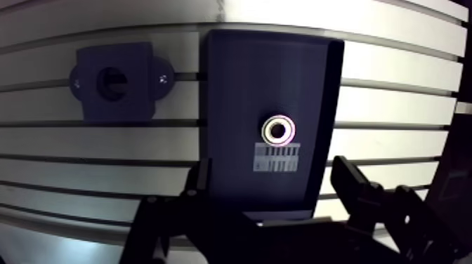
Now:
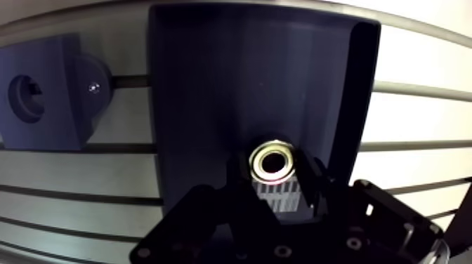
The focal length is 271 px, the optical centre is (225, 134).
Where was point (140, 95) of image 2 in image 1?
[193, 86]
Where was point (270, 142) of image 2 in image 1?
[276, 116]
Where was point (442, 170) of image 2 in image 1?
[408, 148]
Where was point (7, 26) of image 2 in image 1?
[89, 32]
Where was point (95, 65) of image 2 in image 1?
[164, 64]
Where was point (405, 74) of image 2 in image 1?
[368, 75]
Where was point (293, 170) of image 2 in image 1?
[292, 136]
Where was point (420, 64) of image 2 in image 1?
[380, 68]
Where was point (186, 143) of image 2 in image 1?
[222, 118]
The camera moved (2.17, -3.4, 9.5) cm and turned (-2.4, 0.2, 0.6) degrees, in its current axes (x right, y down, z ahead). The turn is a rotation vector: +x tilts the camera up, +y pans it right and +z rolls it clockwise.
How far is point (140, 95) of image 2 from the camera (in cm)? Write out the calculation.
In image 1: (193, 86)
Lens distortion: small
Corrected for the turn = (193, 86) rotated by (2.4, -0.2, -0.6) degrees = (191, 75)
Parallax in x = 191 - 140 = 51 px
Pixels from centre = 191 - 225 = -34 px
Depth = (focal length * move right - pixels from centre * move ahead) / parallax = (271 * 2.17 - (-34) * 9.5) / 51 = (588.07 - (-323)) / 51 = 911.07 / 51 = 17.9 cm
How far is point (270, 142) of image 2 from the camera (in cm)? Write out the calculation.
In image 1: (276, 116)
Lens distortion: small
Corrected for the turn = (276, 116) rotated by (2.4, -0.2, -0.6) degrees = (275, 104)
Parallax in y = 104 - 142 = -38 px
Pixels from centre = 104 - 134 = -30 px
Depth = (focal length * move down - pixels from centre * move ahead) / parallax = (271 * (-3.4) - (-30) * 9.5) / (-38) = (-921.4 - (-285)) / (-38) = -636.4 / (-38) = 16.7 cm
